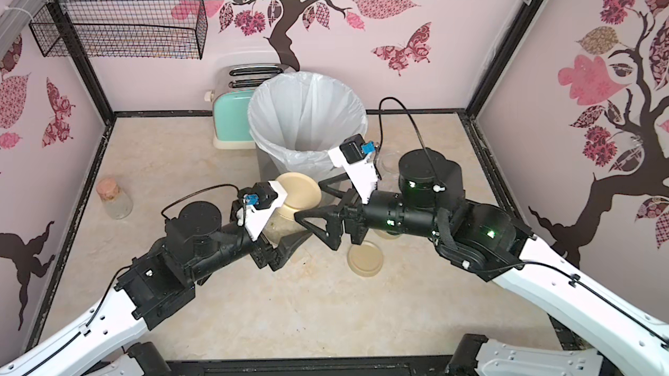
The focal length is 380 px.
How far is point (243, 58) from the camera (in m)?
1.125
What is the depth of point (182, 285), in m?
0.541
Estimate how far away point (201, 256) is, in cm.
51.9
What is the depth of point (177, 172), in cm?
108.9
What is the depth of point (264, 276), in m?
0.908
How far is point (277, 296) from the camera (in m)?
0.870
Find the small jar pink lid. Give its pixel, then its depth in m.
(116, 200), 0.938 m
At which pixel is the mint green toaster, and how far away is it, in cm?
(231, 103), 102.5 cm
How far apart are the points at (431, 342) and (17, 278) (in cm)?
90.6
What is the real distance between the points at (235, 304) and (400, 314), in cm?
36.8
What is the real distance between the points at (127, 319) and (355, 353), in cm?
52.4
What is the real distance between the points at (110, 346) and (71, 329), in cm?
5.2
